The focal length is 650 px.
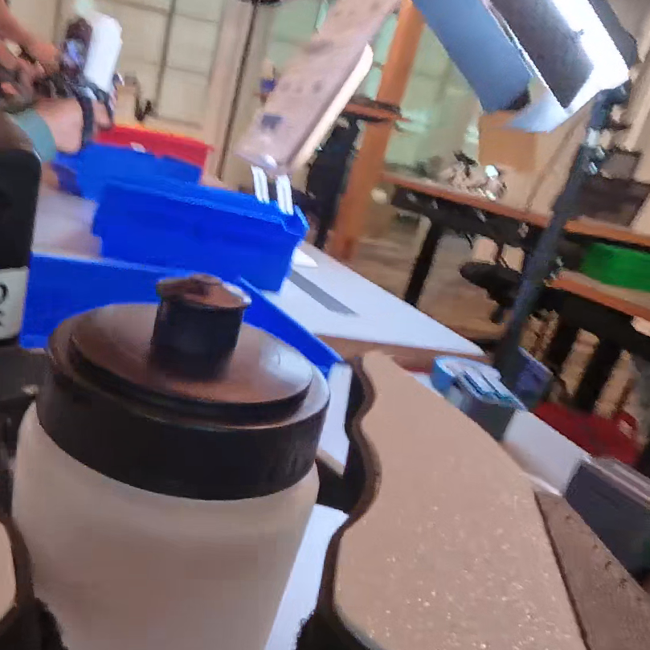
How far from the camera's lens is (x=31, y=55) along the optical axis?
1.592 meters

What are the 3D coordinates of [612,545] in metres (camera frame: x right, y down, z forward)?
(0.207, 0.174, 0.546)

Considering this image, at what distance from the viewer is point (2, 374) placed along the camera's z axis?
0.204m

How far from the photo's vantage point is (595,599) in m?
0.081

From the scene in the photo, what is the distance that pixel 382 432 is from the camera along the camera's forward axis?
0.104 meters

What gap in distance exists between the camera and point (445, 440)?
0.344ft

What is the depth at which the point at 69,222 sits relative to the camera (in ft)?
3.504

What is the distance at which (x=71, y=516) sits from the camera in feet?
0.386

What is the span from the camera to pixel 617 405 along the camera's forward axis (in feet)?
10.055

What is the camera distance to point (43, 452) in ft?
0.400

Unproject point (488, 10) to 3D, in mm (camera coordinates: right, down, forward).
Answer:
(199, -426, 1028)
